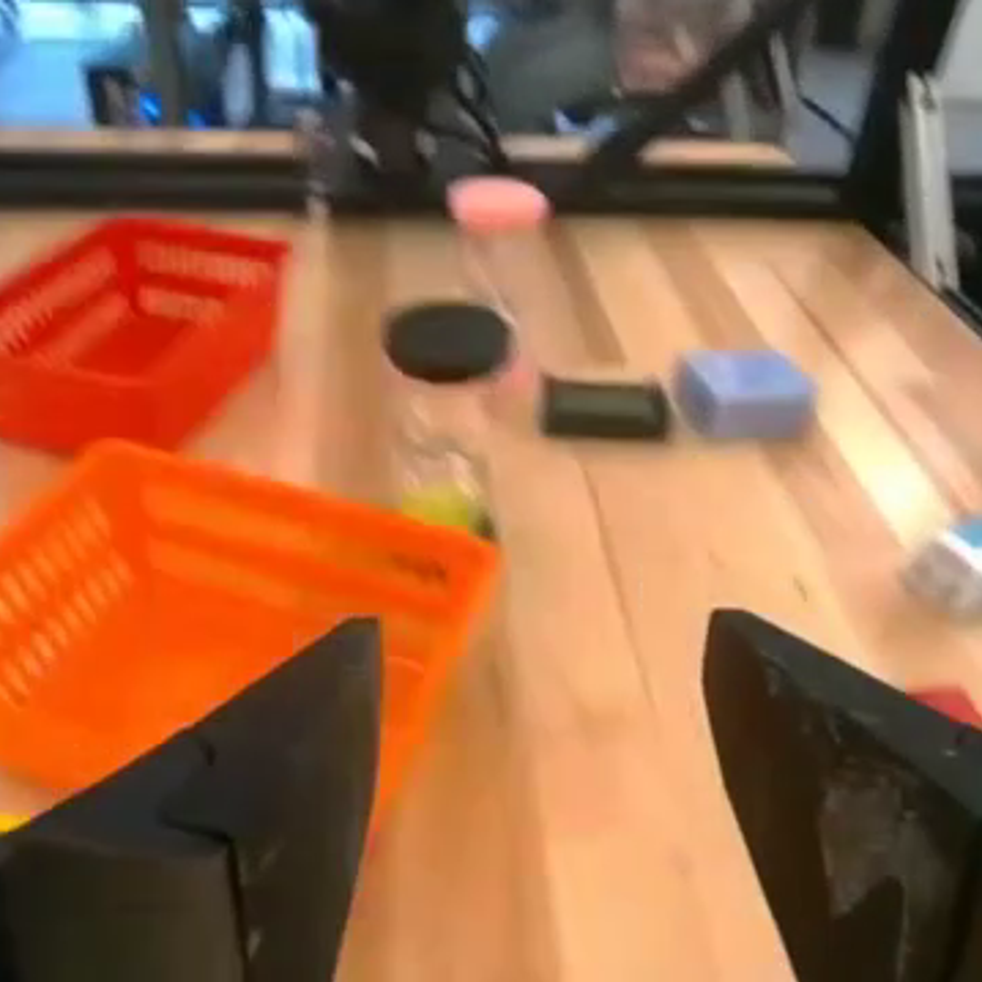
Suppose a caption reads 'the black round cap at (447, 340) appears on the right side of the light-blue block at (745, 392)'. Is the caption in error? -> yes
A card covers exactly one half of the image, left or right. Which half must it be if the light-blue block at (745, 392) is hidden? -> right
